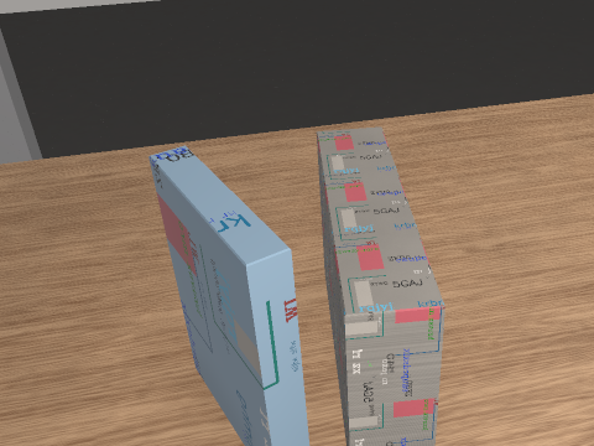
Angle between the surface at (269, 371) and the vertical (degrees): 0
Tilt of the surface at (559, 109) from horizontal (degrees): 0
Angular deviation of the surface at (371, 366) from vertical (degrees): 0
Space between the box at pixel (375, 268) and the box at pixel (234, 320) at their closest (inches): 1
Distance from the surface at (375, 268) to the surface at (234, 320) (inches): 3
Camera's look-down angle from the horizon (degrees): 33
